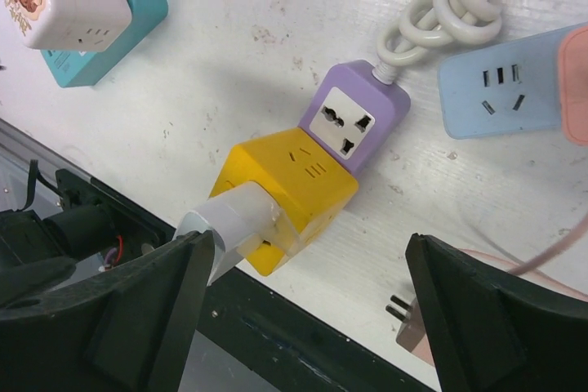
If a vertical crop line were drawn between the plug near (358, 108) and the blue power strip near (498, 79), which side, right or left, should you keep to retain the plug? left
Starting at the yellow adapter in the picture, which direction, left or right, leads horizontally to the blue power strip? right
